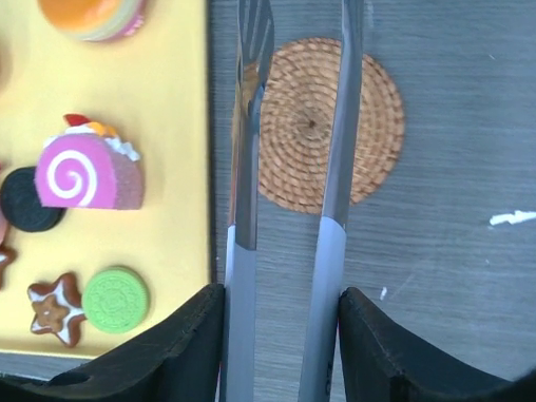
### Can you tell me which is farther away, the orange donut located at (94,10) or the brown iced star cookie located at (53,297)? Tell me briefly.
The brown iced star cookie is farther.

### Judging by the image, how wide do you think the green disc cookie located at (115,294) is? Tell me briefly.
I'd estimate 45 mm.

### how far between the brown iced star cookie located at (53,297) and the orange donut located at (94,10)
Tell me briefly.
Estimated: 187 mm.

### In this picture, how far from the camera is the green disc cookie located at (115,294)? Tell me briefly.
Approximately 307 mm.

